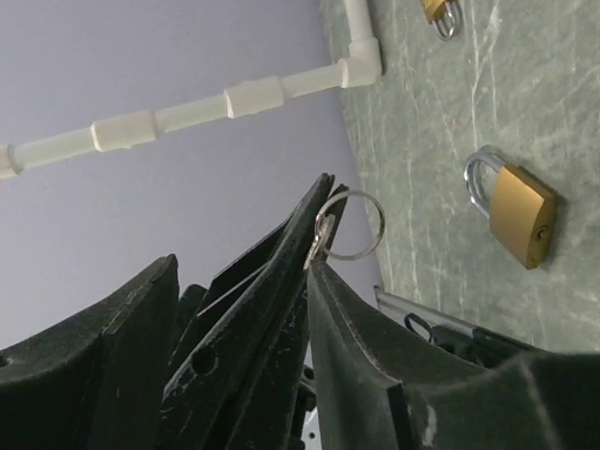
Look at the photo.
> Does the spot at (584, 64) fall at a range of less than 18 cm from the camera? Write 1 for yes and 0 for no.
0
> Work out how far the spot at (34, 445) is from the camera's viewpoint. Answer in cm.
5.4 cm.
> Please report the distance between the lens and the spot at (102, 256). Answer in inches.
28.5 in.
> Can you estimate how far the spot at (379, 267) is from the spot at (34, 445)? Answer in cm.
73.7 cm.
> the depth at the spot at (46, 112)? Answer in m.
0.699 m.
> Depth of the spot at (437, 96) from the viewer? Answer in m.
0.491 m.
